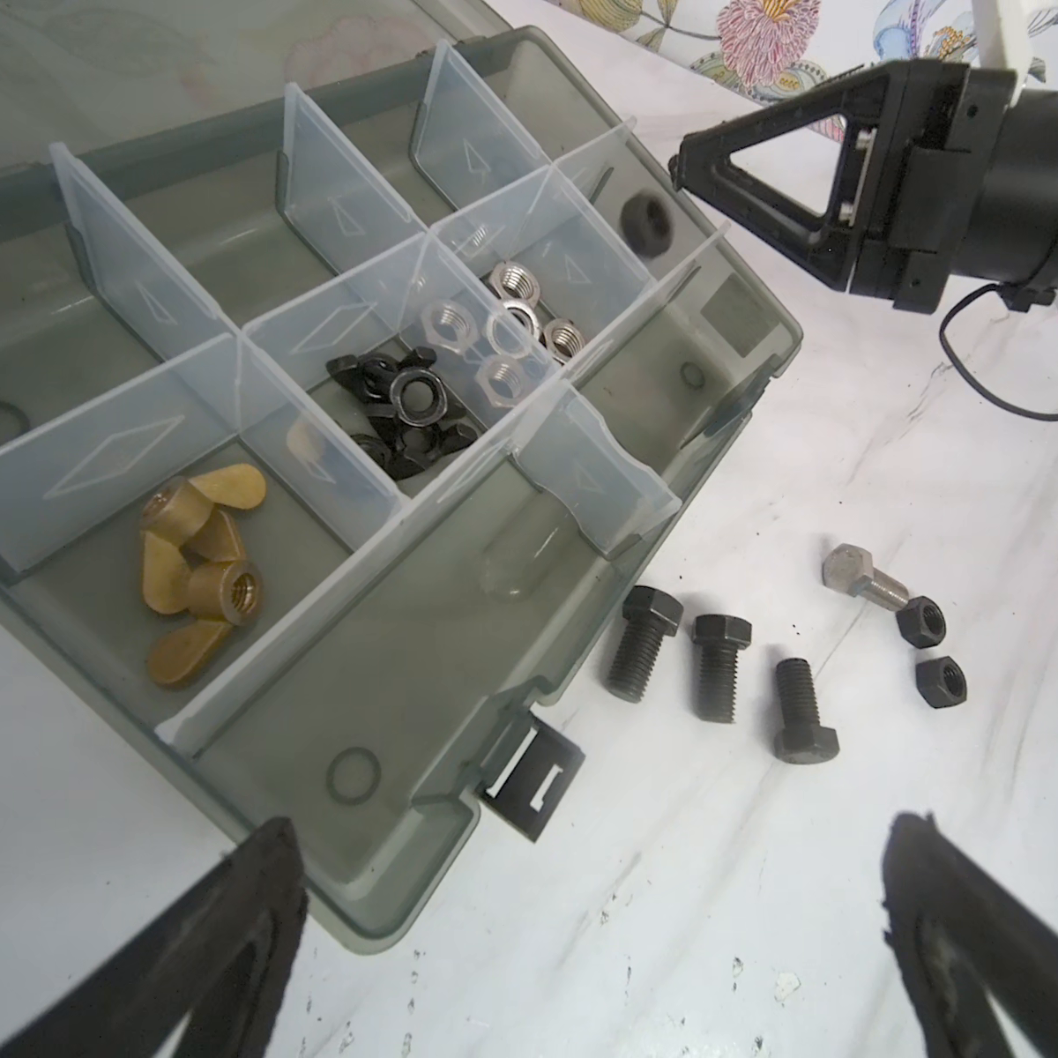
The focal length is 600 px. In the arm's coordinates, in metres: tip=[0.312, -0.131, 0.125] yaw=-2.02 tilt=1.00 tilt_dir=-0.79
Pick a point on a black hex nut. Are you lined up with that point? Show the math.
Black hex nut: pixel (942, 685)
Where the gripper would land if it went straight down: (463, 844)
Gap right in the picture: about 0.264 m
Gap up in the picture: about 0.064 m
Picture right, in the arm's axes = (cos(yaw), sin(yaw)) = (cos(-2.02), sin(-2.02)) = (-0.434, -0.901)
Picture up, in the arm's axes = (-sin(yaw), cos(yaw)) = (0.901, -0.434)
Move = gap right * picture right + gap up * picture up = 0.264 * (-0.434, -0.901) + 0.064 * (0.901, -0.434) = (-0.057, -0.266) m
Goal = tip + move = (0.312, -0.131) + (-0.057, -0.266) = (0.255, -0.397) m
Length of the move = sqrt((-0.057)^2 + (-0.266)^2) = 0.272 m
Lined up (within 0.02 m)? 0.272 >= 0.02, so no
